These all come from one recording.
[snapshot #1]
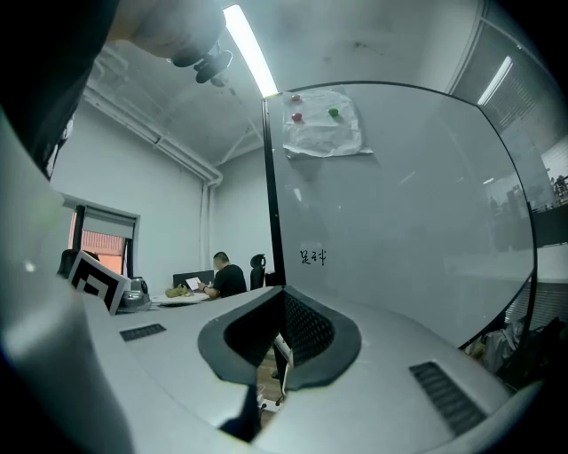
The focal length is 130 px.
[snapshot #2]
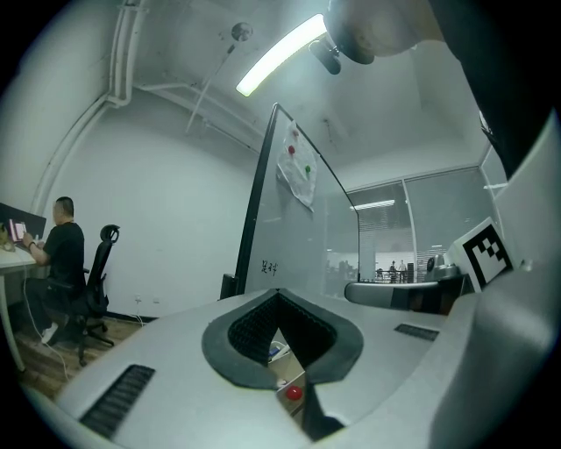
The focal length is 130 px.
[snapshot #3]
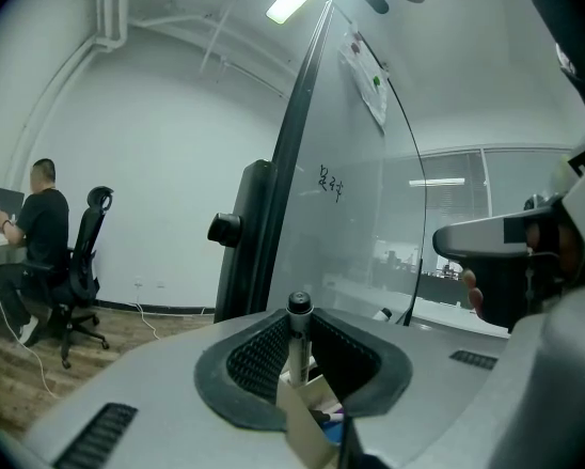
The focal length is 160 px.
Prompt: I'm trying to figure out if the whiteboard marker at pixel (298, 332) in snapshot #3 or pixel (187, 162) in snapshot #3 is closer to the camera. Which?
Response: the whiteboard marker at pixel (298, 332) in snapshot #3

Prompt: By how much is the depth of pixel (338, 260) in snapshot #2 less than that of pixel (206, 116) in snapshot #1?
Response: 1.18 metres

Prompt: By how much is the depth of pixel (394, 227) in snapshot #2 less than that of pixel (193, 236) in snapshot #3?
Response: 0.40 metres

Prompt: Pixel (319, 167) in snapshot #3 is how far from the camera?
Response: 0.17 metres

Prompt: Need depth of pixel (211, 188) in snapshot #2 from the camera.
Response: 2.04 metres

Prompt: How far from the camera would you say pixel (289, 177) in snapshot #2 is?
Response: 0.38 metres

